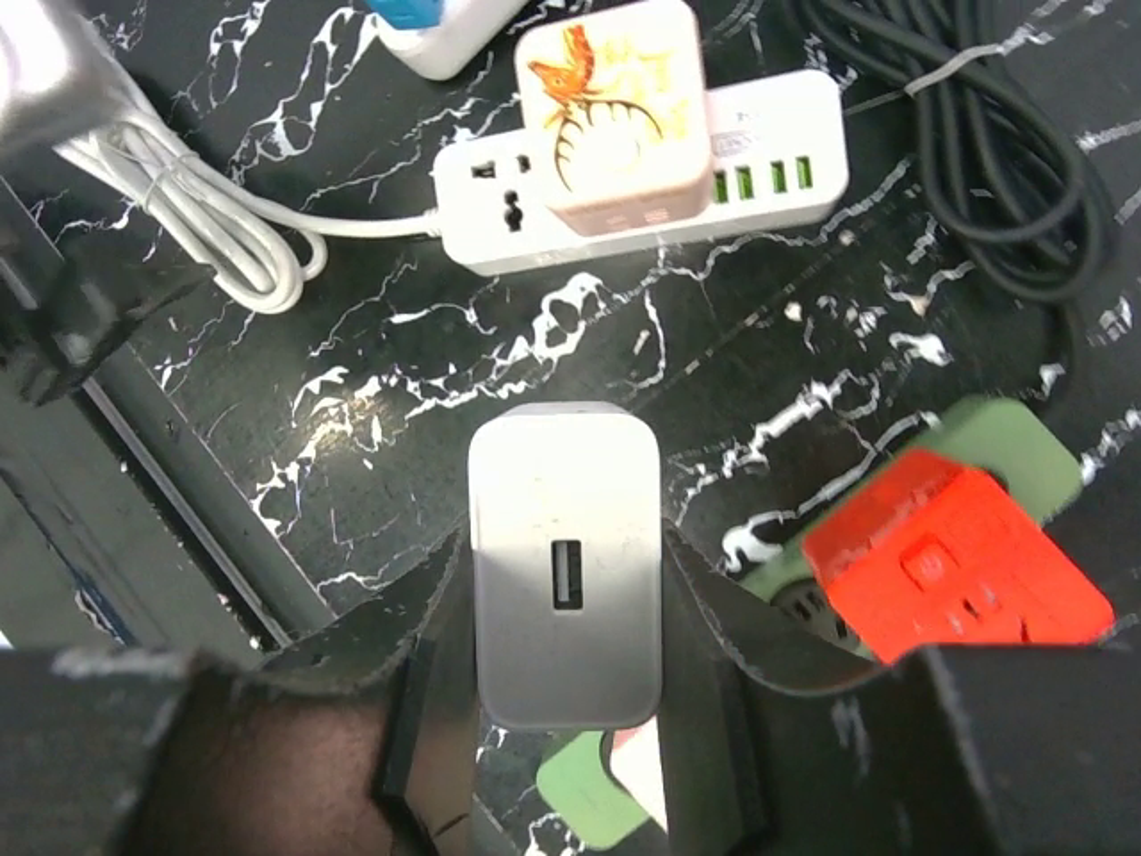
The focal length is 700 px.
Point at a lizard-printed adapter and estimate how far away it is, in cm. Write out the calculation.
Pixel: (607, 116)
Edges: (537, 133), (705, 103)
Size in pixels = √((705 - 537)² + (133 - 103)²) = 171 px
True size ≈ 5.2 cm
Depth = focal length · true size / size in pixels = 700 · 5.2 / 171 = 21.3 cm
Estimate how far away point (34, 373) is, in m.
0.225
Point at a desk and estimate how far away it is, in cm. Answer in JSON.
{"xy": [357, 403], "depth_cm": 33.0}
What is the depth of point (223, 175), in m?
0.313
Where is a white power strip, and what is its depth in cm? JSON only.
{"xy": [491, 200], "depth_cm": 27.9}
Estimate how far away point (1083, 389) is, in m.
0.274
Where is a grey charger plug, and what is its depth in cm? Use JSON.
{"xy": [566, 535], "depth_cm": 11.6}
